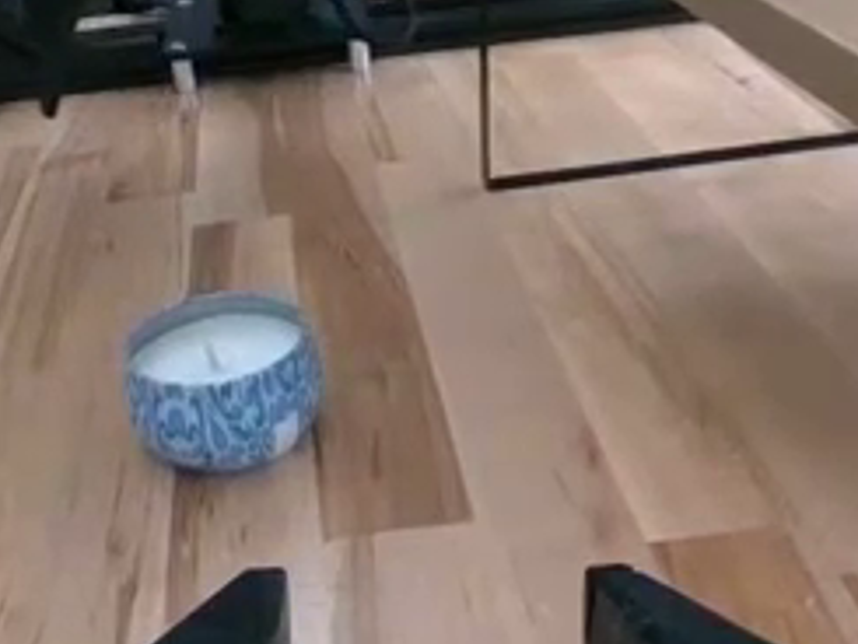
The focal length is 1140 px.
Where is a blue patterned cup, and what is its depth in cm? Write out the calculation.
Location: (222, 358)
Edge pixels: (127, 383), (320, 383)
Size in the image = 320 − 127 = 193 px
True size ≈ 5.9 cm
Depth = focal length × true size / size in the image = 1140 × 5.9 / 193 = 34.8 cm
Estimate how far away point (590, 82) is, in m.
0.636
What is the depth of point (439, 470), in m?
0.351
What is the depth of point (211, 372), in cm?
35.3
